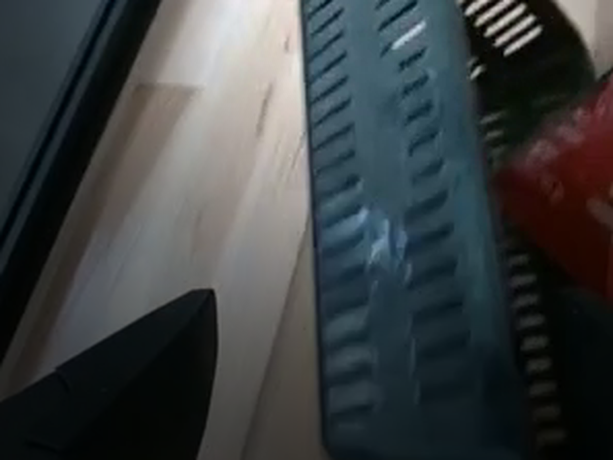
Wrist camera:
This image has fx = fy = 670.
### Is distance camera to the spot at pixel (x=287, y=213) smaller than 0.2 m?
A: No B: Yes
A

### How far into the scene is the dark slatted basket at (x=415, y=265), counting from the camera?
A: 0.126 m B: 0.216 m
A

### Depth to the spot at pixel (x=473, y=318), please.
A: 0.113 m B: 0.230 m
A

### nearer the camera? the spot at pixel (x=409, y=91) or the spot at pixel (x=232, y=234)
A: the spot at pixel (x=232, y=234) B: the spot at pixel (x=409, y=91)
B

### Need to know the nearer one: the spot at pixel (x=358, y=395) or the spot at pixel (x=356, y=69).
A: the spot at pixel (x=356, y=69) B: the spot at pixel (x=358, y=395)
B

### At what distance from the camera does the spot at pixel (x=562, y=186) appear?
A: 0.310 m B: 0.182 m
B

